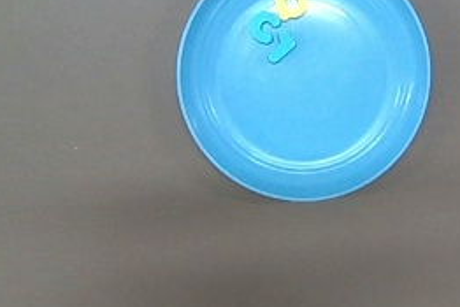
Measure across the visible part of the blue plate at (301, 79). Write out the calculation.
Physical size ≈ 19.6 cm
Edge pixels: (178, 74), (429, 74)
Size in pixels = 429 - 178 = 251 px
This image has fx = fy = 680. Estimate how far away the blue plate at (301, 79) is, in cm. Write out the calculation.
Depth = focal length × physical size / size in pixels = 680 × 19.6 / 251 = 53.1 cm
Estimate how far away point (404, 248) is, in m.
0.59
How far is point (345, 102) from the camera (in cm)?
55.4
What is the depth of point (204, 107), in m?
0.54
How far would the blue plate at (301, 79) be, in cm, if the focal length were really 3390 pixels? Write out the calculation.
Depth = focal length × physical size / size in pixels = 3390 × 19.6 / 251 = 264.7 cm
